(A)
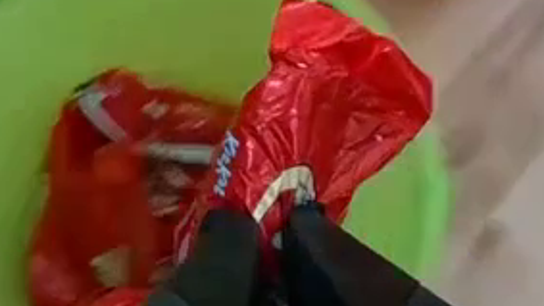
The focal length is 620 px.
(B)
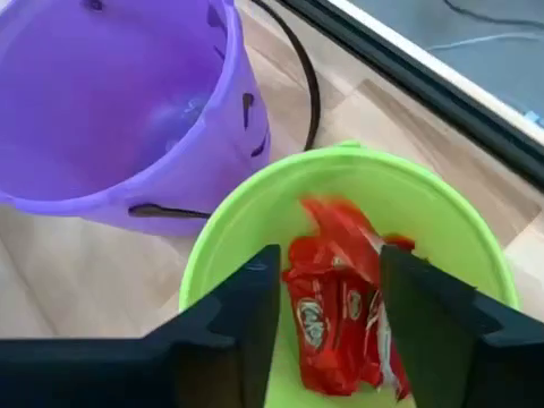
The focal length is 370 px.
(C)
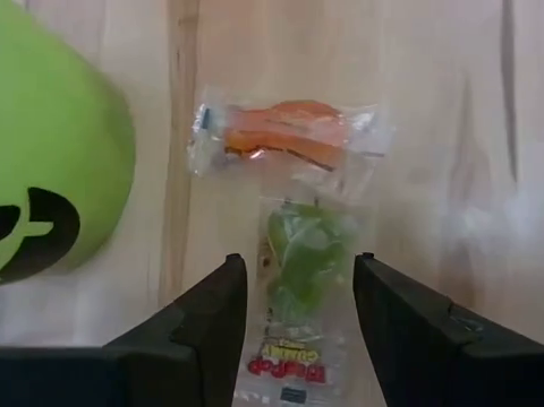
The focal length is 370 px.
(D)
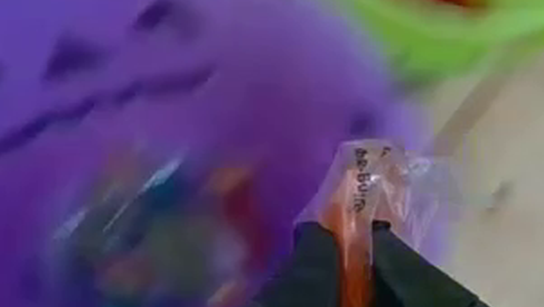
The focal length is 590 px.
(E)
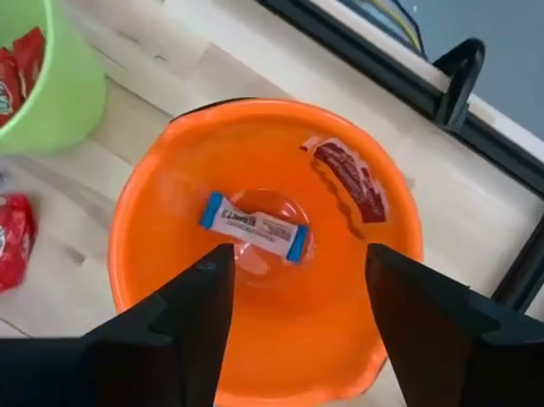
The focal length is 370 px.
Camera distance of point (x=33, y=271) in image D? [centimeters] 26.4 cm
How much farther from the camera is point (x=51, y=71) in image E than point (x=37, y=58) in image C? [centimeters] 10.0 cm
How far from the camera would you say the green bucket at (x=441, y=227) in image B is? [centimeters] 18.0 cm
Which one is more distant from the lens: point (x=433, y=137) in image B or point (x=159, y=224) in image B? Point (x=433, y=137) in image B
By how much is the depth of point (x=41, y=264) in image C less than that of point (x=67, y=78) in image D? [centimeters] 10.2 cm
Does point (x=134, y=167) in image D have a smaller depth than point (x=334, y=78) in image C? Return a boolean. False
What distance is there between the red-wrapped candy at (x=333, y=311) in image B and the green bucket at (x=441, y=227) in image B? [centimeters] 8.8 cm
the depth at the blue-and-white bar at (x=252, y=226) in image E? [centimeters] 31.3 cm
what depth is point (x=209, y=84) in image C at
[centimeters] 16.0 cm
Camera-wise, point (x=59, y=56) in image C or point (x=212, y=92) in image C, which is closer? Point (x=59, y=56) in image C
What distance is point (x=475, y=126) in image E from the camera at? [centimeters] 31.8 cm
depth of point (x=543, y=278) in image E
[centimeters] 31.9 cm
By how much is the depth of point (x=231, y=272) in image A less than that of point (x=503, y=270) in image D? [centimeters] 22.3 cm
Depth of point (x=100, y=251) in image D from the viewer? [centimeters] 27.1 cm
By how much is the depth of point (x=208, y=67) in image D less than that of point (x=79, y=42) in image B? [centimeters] 3.7 cm
